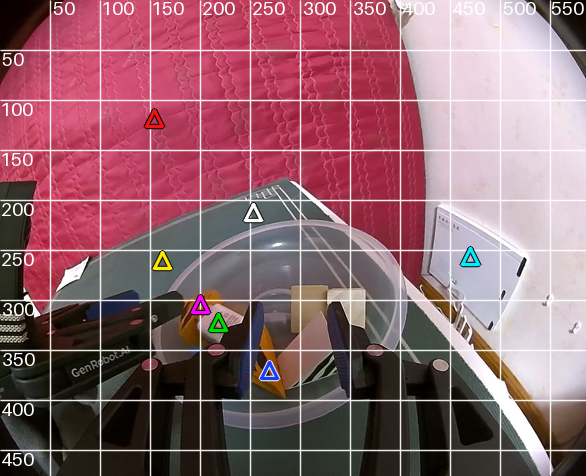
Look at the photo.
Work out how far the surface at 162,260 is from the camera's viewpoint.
35.5 cm
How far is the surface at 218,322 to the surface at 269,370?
5.7 cm
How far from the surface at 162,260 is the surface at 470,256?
88.3 cm
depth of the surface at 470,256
61.1 cm
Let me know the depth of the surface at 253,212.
42.5 cm
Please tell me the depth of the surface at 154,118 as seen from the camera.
40.2 cm
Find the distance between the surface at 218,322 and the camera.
16.1 cm
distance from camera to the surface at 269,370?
13.0 cm
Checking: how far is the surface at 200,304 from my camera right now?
19.0 cm
